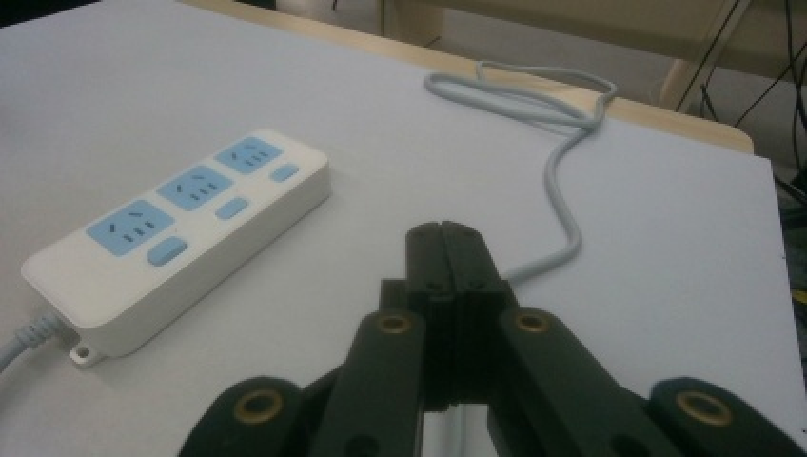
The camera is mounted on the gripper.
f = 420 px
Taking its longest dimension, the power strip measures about 16.0 cm.
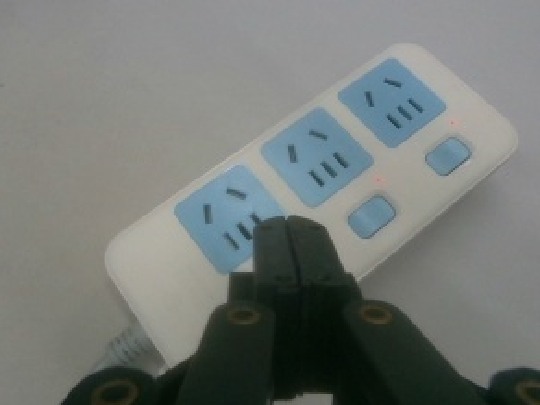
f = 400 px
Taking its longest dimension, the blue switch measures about 1.8 cm.
